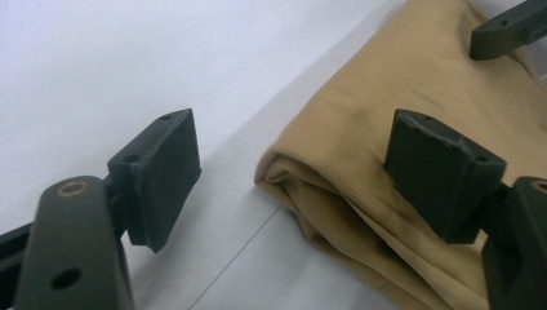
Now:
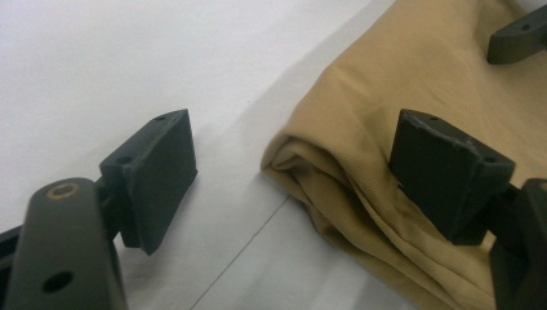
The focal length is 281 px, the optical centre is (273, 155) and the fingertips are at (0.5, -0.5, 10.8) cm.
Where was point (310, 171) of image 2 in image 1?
[298, 184]
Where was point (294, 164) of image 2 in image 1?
[284, 178]
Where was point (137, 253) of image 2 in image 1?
[142, 255]
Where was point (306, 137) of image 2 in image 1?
[293, 155]
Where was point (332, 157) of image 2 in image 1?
[318, 170]
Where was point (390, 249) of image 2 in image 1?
[374, 252]
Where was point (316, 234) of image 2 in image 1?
[304, 240]
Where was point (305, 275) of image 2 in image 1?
[293, 278]
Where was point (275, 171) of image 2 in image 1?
[267, 183]
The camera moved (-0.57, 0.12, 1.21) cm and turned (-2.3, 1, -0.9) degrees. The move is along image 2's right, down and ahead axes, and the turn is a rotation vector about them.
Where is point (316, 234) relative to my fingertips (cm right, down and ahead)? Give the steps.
Same point in image 1: (304, 240)
Lens distortion: small
With the camera's turn undone = (304, 240) rotated by (2.3, -1, 0.9) degrees = (297, 228)
Disparity in x = 297 - 316 = -19 px
Pixels from centre = 297 - 273 = 24 px
Depth = (focal length * move right - pixels from centre * move ahead) / disparity = (281 * (-0.57) - 24 * 1.21) / (-19) = (-160.17 - 29.04) / (-19) = -189.21 / (-19) = 10.0 cm
Right of the camera = (x - centre x) * depth / focal length = (316 - 273) * 10.0 / 281 = 1.5 cm
Down from the camera = (y - centre y) * depth / focal length = (234 - 155) * 10.0 / 281 = 2.8 cm
From the fingertips = (right, down, depth) - fingertips = (1.5, 2.8, 10.0) - (0.5, -0.5, 10.8) = (1.0, 3.3, -0.8) cm
If I closed now, would that point be between the fingertips? no
